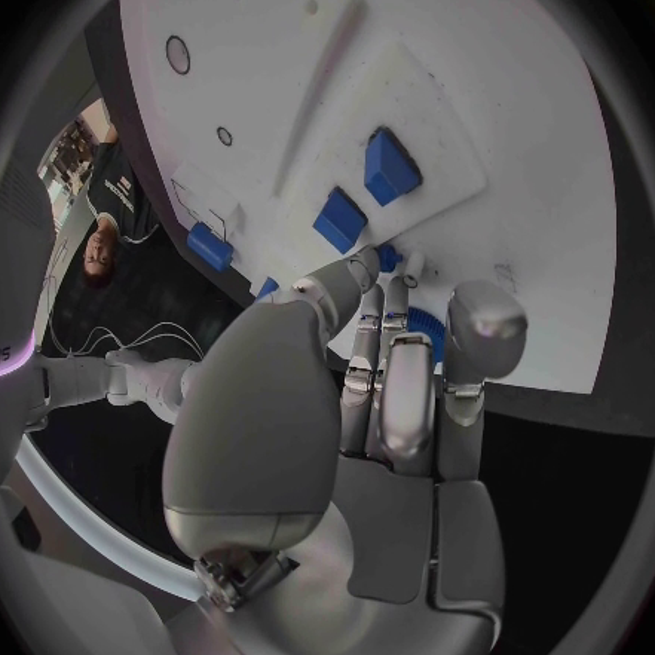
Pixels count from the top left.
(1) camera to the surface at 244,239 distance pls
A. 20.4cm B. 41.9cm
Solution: A
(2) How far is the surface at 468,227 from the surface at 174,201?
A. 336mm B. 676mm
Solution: A
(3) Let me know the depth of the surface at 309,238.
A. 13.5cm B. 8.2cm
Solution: A
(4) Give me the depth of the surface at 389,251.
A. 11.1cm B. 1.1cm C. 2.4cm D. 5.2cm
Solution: A
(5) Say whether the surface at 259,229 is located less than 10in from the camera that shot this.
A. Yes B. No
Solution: A
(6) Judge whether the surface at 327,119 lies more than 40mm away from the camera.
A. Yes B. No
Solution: A
